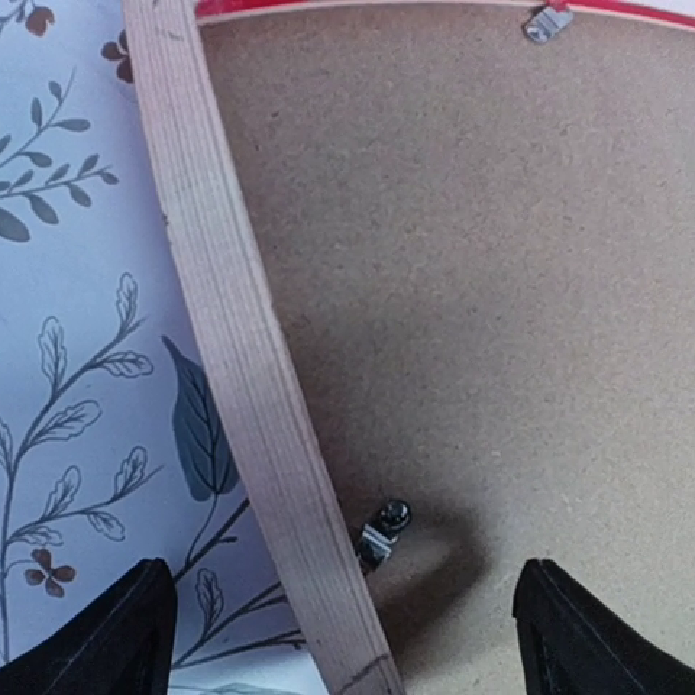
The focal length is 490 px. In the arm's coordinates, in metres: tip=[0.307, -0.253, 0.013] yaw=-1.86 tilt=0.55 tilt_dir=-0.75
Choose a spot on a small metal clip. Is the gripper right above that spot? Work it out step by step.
Small metal clip: at (382, 529)
Where the gripper would land: (346, 590)
Error right in the image: about 0.010 m
Error up in the image: about 0.011 m
Image right, in the arm's axes = (cos(yaw), sin(yaw)) = (cos(-1.86), sin(-1.86)) = (-0.285, -0.958)
Image up, in the arm's axes = (-sin(yaw), cos(yaw)) = (0.958, -0.285)
Move = error right * image right + error up * image up = 0.010 * (-0.285, -0.958) + 0.011 * (0.958, -0.285) = (0.008, -0.013) m
New position = tip + move = (0.307, -0.253) + (0.008, -0.013) = (0.315, -0.266) m
Distance to move = sqrt(0.008^2 + (-0.013)^2) = 0.015 m
Lined up (within 0.02 m)? 0.015 < 0.02, so yes
